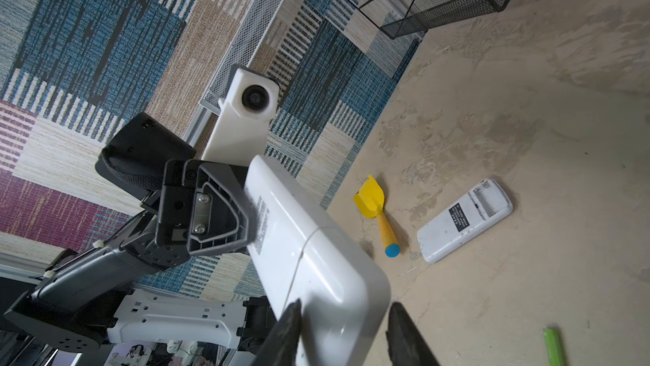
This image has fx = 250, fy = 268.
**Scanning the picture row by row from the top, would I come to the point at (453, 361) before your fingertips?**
No

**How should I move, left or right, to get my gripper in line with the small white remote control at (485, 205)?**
Right

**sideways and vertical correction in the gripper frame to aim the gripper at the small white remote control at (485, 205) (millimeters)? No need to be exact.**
Right: 180 mm; down: 83 mm

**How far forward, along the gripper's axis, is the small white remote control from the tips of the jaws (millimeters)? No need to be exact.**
201 mm

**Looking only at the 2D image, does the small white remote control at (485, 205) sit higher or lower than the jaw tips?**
Higher

